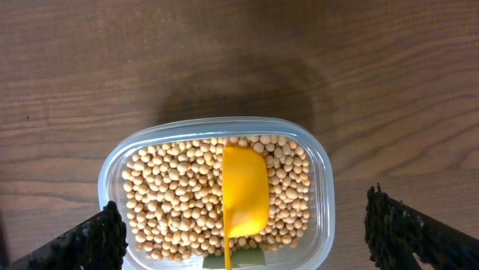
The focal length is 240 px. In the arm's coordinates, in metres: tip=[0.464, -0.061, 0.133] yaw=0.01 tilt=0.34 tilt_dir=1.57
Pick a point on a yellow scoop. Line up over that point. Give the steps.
Yellow scoop: pixel (245, 175)
Going straight down, the gripper lands at: (237, 176)
Offset right in the image ≈ 0.005 m
Offset up in the image ≈ 0.000 m
Image right, in the arm's axes = (cos(yaw), sin(yaw)) = (cos(0.01), sin(0.01)) = (1.000, 0.010)
Image up, in the arm's axes = (-sin(yaw), cos(yaw)) = (-0.010, 1.000)
Move = offset right * image right + offset up * image up = 0.005 * (1.000, 0.010) + 0.000 * (-0.010, 1.000) = (0.005, 0.000) m
Goal = tip + move = (0.464, -0.061) + (0.005, 0.000) = (0.469, -0.061) m
Length of the move = sqrt(0.005^2 + 0.000^2) = 0.005 m
Lined up to begin with (within 0.02 m)? 0.005 < 0.02, so yes
